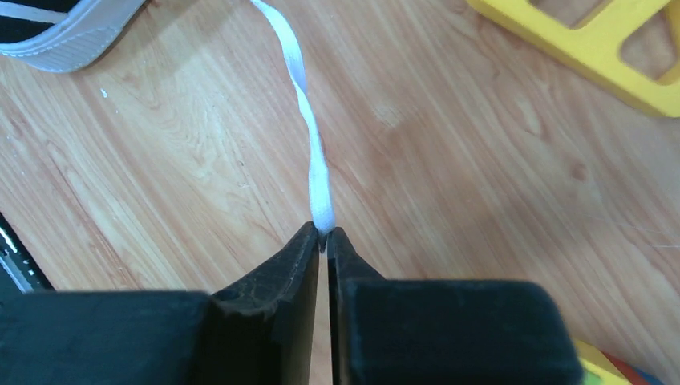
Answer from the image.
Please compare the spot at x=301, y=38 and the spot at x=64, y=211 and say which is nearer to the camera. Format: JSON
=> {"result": "spot at x=301, y=38"}
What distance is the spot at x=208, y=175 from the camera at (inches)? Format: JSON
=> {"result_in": 9.4}
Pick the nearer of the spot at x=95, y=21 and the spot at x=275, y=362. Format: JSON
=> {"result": "spot at x=275, y=362"}
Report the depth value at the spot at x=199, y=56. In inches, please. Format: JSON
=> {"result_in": 9.0}
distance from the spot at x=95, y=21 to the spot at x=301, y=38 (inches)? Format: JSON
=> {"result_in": 4.9}
